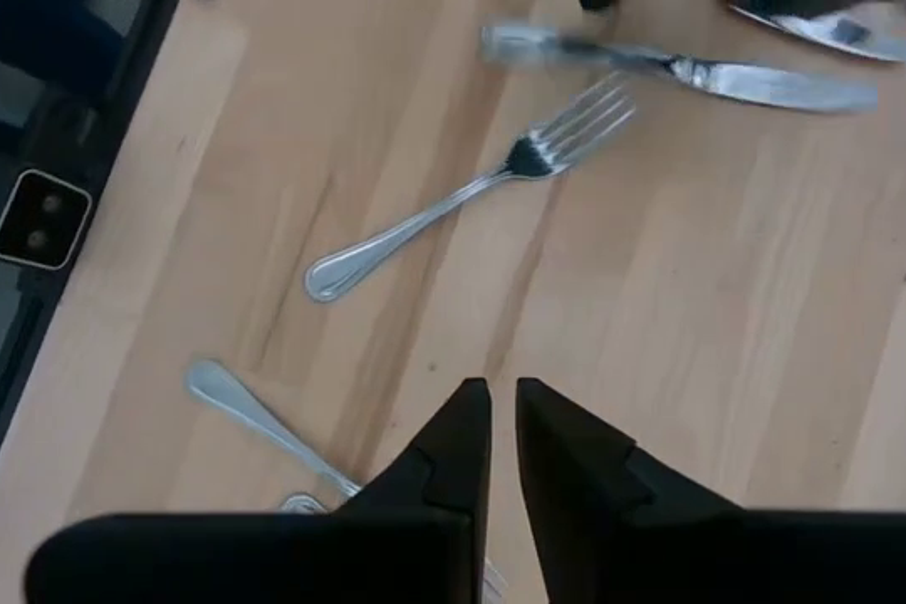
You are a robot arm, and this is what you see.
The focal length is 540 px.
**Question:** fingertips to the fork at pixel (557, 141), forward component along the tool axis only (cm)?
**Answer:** 21 cm.

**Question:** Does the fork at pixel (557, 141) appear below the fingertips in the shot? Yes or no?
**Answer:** No.

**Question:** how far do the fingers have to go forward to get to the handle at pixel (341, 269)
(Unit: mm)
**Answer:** 174 mm.

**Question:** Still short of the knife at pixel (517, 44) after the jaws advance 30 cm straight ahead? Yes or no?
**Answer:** No.

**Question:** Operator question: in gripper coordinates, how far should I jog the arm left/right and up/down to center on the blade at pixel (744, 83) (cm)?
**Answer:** Right: 15 cm; up: 7 cm.

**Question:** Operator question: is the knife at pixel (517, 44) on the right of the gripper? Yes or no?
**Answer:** Yes.

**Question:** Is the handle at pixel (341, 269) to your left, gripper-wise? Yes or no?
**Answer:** Yes.

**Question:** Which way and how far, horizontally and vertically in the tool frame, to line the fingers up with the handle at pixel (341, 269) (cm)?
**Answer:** Left: 7 cm; down: 3 cm.

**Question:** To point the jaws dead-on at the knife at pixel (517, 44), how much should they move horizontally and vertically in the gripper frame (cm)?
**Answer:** Right: 3 cm; up: 8 cm.

